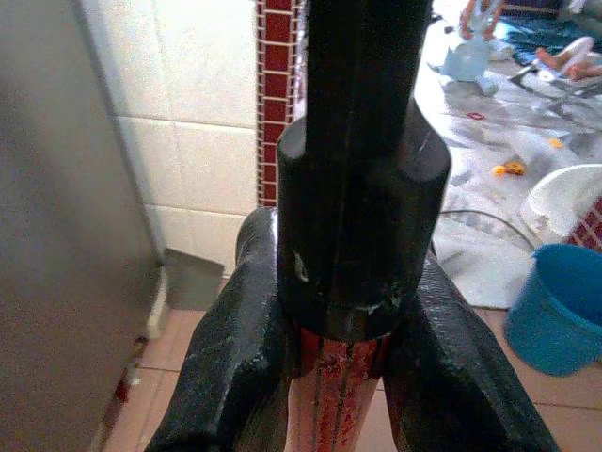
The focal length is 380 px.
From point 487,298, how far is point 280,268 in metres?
1.238

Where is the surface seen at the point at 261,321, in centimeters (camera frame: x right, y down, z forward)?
(-0.7, 1.6, 6.1)

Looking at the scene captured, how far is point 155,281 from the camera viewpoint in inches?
39.06

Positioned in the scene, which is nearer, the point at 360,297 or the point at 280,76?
the point at 360,297

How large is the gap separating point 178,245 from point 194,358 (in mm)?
1061

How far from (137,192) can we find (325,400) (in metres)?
0.957

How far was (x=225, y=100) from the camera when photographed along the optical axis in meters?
0.767

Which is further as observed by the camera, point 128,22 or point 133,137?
point 133,137

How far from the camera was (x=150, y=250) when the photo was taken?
0.944 metres

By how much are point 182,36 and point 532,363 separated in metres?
1.103

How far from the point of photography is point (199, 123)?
808 mm

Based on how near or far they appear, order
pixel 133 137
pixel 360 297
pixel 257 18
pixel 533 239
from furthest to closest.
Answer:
pixel 533 239, pixel 133 137, pixel 257 18, pixel 360 297

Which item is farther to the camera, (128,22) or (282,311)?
(128,22)

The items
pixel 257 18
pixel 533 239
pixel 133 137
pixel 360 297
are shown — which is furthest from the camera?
pixel 533 239

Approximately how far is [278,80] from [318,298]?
71.9 cm

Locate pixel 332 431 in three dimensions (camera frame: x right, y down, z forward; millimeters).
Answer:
(7, 50, 91)

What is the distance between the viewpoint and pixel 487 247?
1317mm

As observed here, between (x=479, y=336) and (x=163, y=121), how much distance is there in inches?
33.61

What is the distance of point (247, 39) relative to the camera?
0.684 m

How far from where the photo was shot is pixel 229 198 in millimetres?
935

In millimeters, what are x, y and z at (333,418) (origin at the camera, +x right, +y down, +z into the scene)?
(7, 44, 87)

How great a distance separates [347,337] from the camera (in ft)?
0.210

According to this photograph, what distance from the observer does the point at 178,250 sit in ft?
3.540
